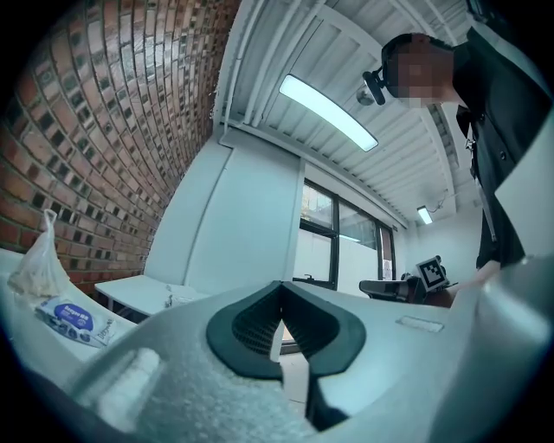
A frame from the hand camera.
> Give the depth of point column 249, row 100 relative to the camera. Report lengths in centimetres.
about 116.0 cm
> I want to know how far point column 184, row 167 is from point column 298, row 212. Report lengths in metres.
about 1.346 m
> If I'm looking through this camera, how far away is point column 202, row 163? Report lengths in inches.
about 50.5 in
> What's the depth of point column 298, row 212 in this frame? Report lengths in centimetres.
about 157.3 cm
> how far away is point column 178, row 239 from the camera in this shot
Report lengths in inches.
about 39.0 in
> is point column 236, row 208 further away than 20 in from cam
yep
